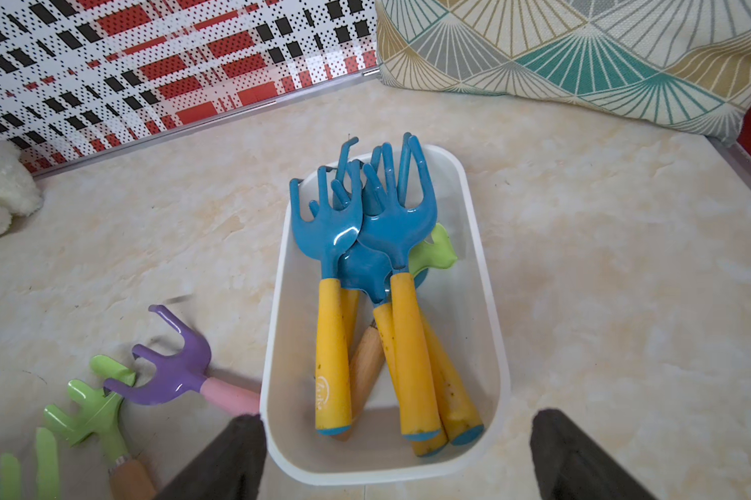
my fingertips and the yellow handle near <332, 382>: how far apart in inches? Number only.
5.9
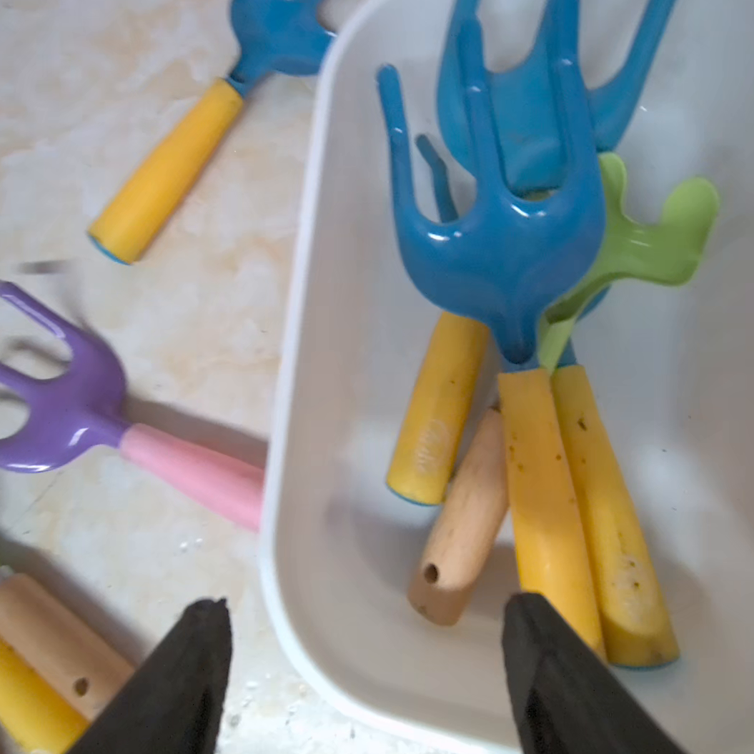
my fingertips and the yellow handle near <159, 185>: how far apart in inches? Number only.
8.9
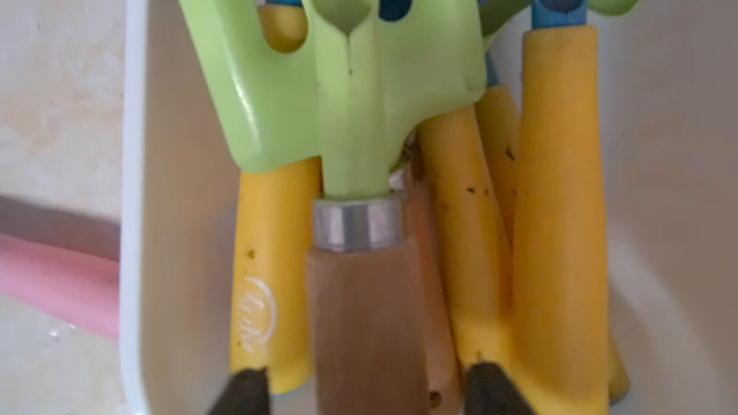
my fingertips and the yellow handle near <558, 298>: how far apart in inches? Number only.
2.2
